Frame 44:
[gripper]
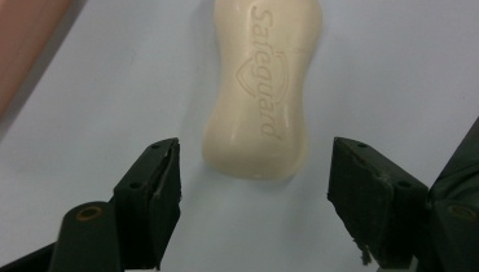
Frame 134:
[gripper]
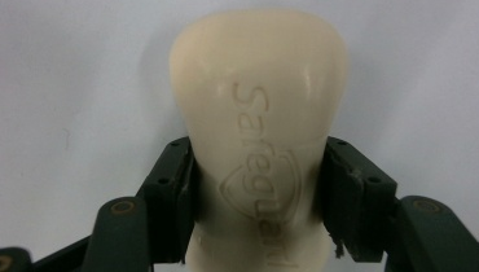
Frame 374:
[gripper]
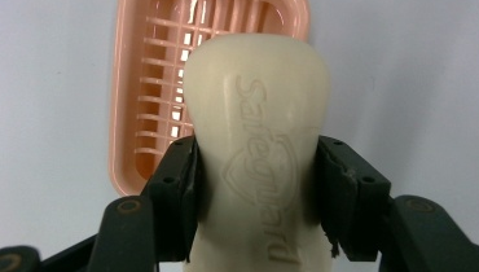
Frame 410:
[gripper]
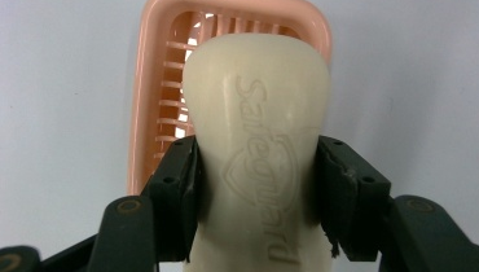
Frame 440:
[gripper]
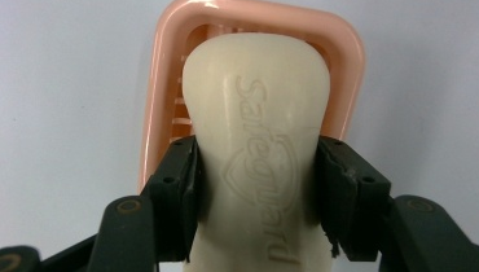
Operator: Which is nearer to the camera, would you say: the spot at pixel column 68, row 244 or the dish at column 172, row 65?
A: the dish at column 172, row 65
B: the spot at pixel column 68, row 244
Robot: A
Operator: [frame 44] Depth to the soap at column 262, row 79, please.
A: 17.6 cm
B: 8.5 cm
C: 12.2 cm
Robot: C
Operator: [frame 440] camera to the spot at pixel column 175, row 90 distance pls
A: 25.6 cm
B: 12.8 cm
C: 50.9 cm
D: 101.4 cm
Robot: B
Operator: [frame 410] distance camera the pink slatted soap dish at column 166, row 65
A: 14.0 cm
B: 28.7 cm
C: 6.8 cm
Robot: A
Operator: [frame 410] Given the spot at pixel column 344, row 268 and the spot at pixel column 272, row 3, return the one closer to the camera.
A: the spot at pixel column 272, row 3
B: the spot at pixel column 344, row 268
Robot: A
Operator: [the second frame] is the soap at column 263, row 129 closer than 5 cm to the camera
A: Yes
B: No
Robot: B
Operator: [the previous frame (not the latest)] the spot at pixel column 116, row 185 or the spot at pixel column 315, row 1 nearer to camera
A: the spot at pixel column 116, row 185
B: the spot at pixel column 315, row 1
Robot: B
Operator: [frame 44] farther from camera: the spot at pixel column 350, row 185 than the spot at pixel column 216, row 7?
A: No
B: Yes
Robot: A
